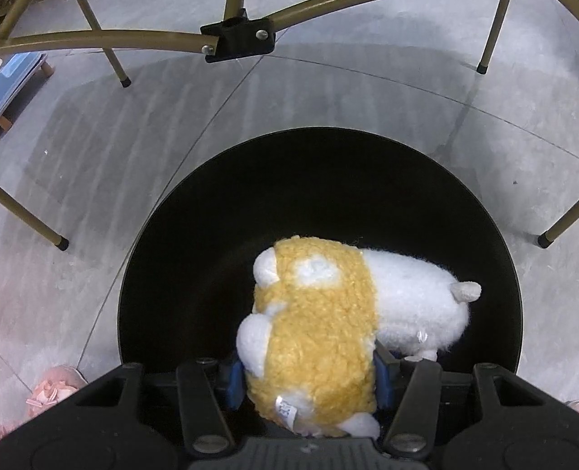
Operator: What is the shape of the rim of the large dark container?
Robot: The rim of the container is round.
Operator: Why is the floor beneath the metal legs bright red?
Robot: The floor is not bright red; it is grey.
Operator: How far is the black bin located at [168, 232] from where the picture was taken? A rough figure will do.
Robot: 20 cm
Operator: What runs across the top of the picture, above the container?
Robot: It is part of a metal frame with tan tubular bars and a dark joint.
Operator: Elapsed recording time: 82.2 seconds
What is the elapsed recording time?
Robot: 82.2 seconds
